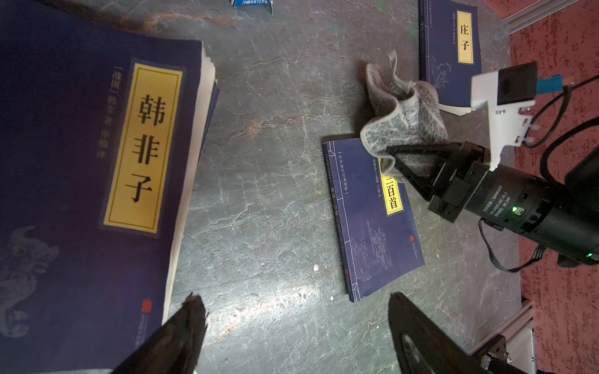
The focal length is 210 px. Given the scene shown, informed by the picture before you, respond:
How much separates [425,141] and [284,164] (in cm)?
17.6

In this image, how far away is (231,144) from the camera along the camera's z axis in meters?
0.204

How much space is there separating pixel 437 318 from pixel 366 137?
329 millimetres

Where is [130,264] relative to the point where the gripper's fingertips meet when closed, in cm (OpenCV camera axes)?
(-10.3, -0.5, 3.5)

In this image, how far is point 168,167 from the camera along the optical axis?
0.434ft

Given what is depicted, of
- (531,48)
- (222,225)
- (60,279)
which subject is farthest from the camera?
(531,48)

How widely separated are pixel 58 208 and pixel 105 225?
0.024m

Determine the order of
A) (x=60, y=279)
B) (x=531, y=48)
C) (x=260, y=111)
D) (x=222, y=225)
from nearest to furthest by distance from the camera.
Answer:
(x=60, y=279) < (x=222, y=225) < (x=260, y=111) < (x=531, y=48)

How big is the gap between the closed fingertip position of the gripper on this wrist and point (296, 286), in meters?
0.148

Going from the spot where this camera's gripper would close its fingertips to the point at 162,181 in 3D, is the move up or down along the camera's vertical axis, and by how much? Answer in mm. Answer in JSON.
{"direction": "up", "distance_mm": 53}

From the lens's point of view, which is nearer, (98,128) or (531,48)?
(98,128)

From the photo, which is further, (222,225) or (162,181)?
(222,225)

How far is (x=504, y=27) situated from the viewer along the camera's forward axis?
1.833 feet

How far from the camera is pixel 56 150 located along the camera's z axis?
11.9 cm

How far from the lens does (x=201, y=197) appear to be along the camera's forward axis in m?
0.190

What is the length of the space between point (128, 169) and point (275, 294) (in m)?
0.168

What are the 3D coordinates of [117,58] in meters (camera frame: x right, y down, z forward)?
(-0.110, -0.073, 0.128)

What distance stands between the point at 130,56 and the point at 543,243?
37.6cm

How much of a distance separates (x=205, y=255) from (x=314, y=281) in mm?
126

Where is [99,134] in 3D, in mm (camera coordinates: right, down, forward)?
(-117, -28, 125)

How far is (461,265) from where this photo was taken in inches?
16.06

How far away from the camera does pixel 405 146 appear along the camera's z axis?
267mm

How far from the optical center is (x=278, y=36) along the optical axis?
23.2 cm

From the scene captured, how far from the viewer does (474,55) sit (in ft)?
1.289

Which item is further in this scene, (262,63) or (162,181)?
(262,63)

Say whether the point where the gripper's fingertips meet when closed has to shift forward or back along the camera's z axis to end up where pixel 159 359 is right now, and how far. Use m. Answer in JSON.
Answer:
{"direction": "back", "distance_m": 0.030}

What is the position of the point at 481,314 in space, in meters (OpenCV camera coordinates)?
(0.388, 0.255, 0.441)
